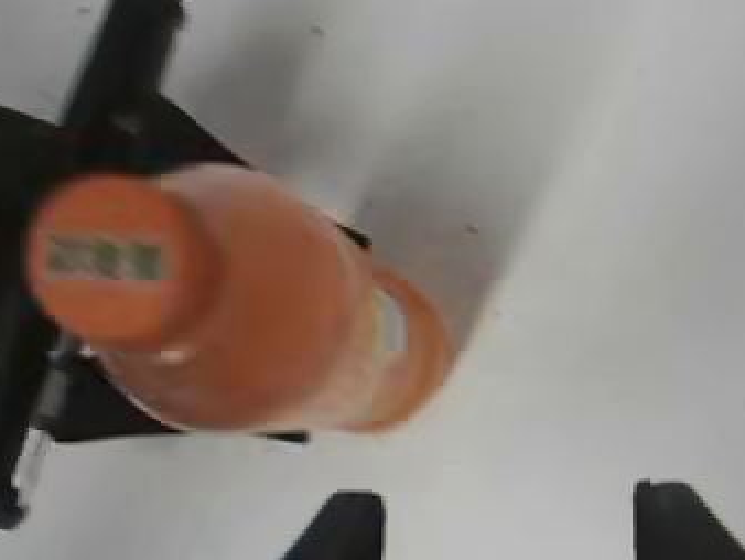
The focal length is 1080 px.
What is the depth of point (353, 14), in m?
0.432
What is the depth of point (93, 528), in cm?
42.4
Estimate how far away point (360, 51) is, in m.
0.431
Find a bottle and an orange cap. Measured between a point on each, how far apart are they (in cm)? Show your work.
Bottle: at (228, 307), depth ~ 19.9 cm
Orange cap: at (124, 259), depth ~ 18.4 cm
Offset in the image plane ~ 1.5 cm
Depth offset = 19.9 - 18.4 = 1.5 cm
Straight-line distance = sqrt(offset in the image plane**2 + depth offset**2) = sqrt(1.5**2 + 1.5**2) = 2.1 cm
